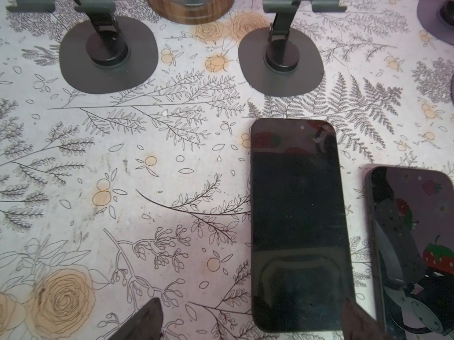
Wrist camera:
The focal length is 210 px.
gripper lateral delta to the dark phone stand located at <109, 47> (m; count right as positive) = -0.124
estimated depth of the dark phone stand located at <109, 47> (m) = 0.182
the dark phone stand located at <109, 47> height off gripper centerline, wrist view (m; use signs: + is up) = +0.113
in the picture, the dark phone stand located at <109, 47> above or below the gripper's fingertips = above
